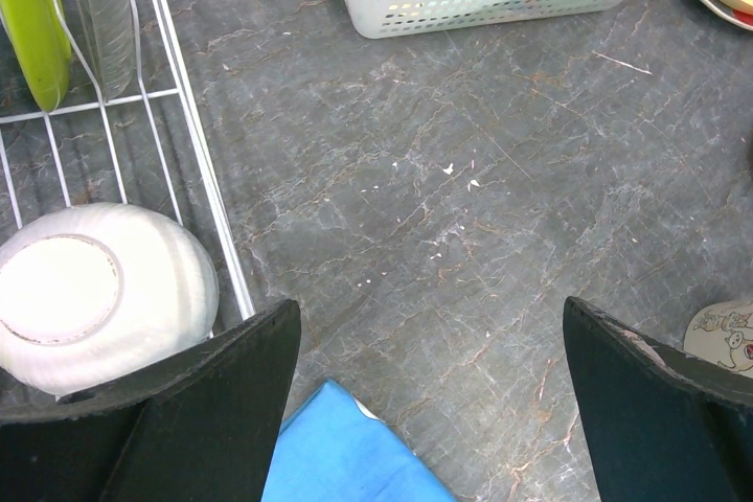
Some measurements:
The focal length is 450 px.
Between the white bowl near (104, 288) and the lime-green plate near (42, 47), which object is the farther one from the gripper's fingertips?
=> lime-green plate
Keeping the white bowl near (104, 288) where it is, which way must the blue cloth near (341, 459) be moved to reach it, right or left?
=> left
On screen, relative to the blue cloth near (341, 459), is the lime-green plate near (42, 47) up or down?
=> up
